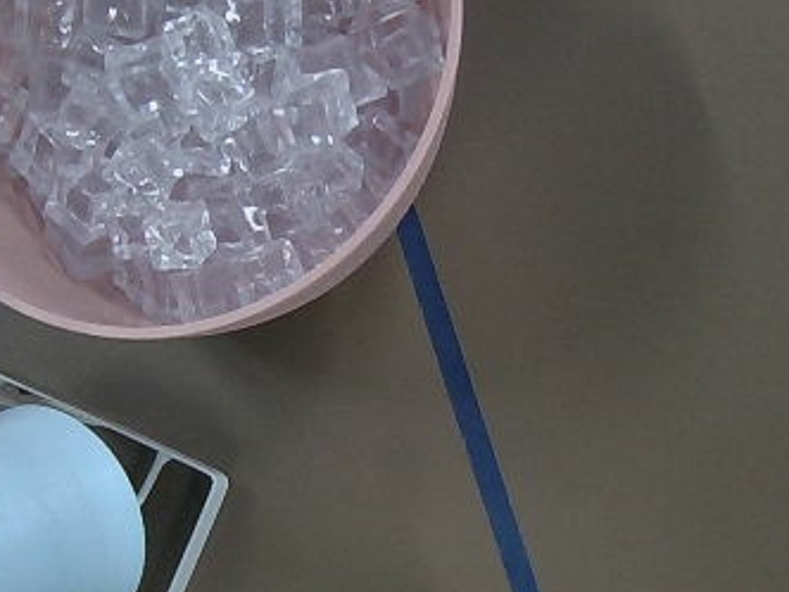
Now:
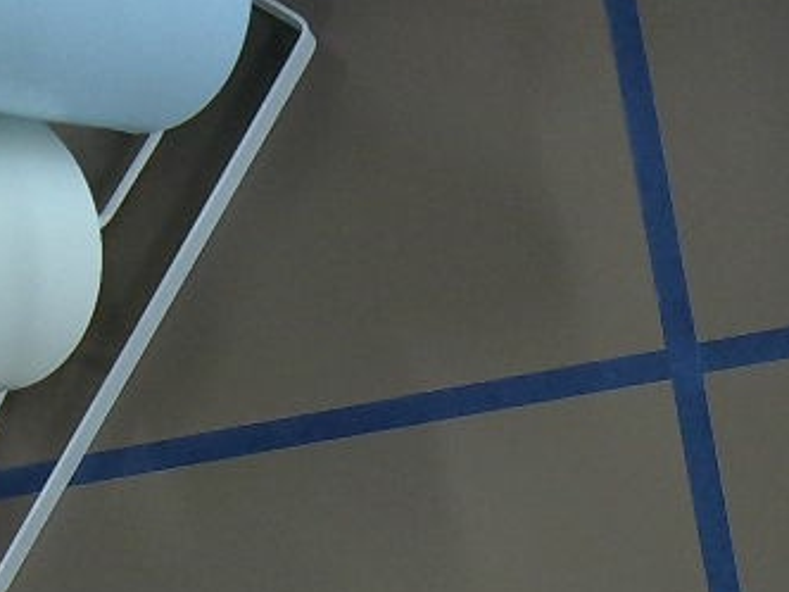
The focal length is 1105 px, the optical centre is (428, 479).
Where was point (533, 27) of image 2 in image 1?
[402, 450]
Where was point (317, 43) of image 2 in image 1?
[229, 483]
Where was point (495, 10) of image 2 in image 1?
[369, 440]
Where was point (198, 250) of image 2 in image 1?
out of view
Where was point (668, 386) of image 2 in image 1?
out of view
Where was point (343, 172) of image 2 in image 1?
[262, 586]
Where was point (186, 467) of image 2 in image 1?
out of view
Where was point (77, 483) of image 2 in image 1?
out of view
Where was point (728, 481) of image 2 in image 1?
out of view
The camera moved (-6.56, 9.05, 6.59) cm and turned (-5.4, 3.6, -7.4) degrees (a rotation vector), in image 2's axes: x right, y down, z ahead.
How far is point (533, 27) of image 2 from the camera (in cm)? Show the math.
Match in image 1: (402, 450)
Lens distortion: small
Corrected for the turn = (402, 450) rotated by (5.4, -3.6, 7.4) degrees = (343, 338)
Parallax in y = 338 - 27 = 311 px
Pixels from centre = 338 - 479 = -141 px
Depth = (focal length × move down - pixels from centre × move ahead) / parallax = (1105 × 9.05 - (-141) × 6.59) / 311 = (10000.25 - (-929.19)) / 311 = 10929.44 / 311 = 35.1 cm
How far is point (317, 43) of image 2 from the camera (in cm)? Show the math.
Match in image 1: (229, 483)
Lens distortion: small
Corrected for the turn = (229, 483) rotated by (5.4, -3.6, 7.4) degrees = (163, 347)
Parallax in y = 347 - 43 = 304 px
Pixels from centre = 347 - 479 = -132 px
Depth = (focal length × move down - pixels from centre × move ahead) / parallax = (1105 × 9.05 - (-132) × 6.59) / 304 = (10000.25 - (-869.88)) / 304 = 10870.13 / 304 = 35.8 cm
